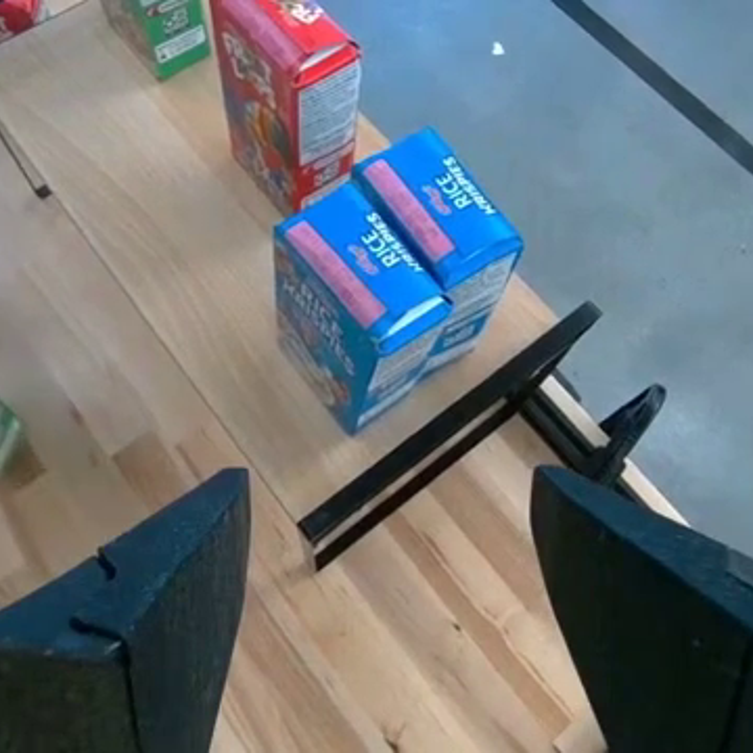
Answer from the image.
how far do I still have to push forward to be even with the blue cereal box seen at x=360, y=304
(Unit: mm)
162
